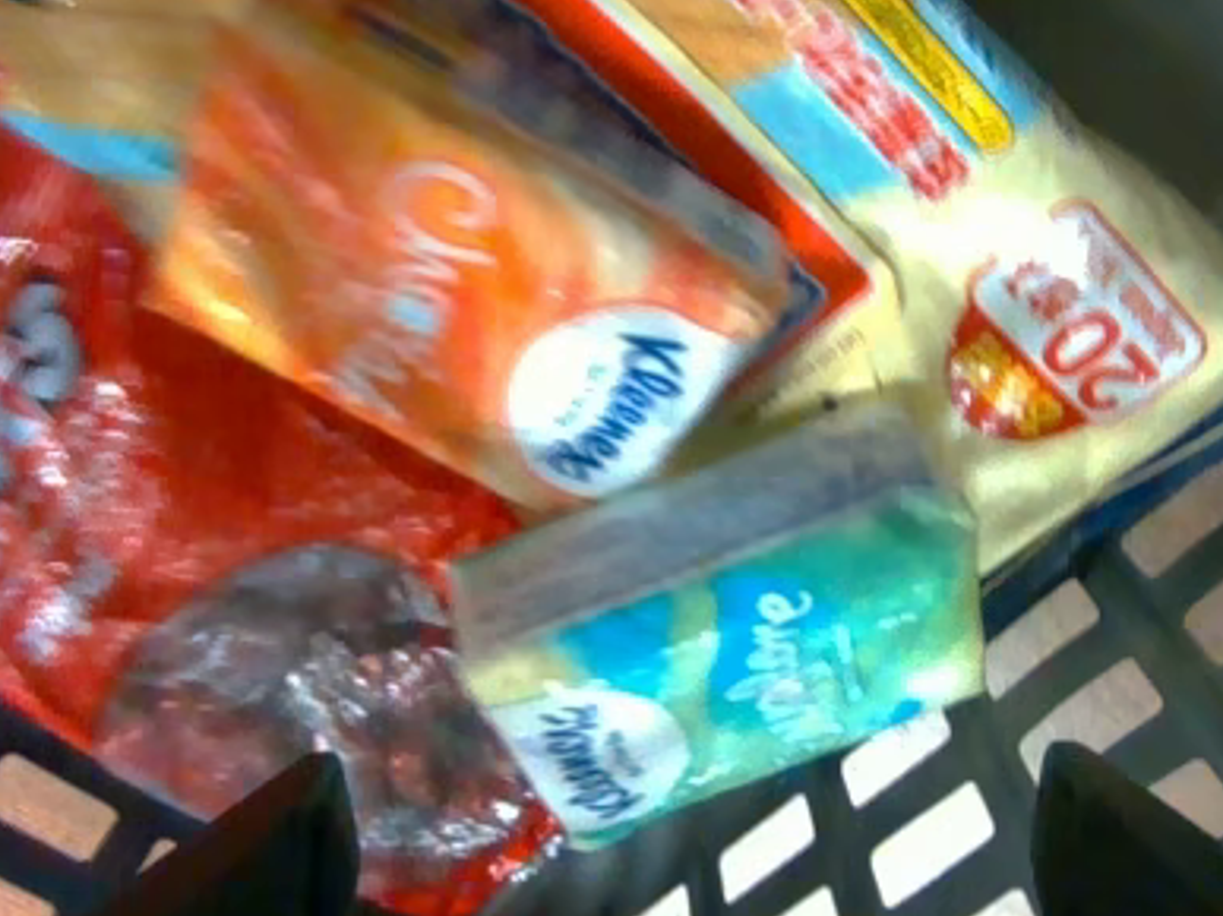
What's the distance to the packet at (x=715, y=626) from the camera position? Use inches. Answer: 5.4 inches
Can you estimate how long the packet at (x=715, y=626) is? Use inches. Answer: 2.7 inches
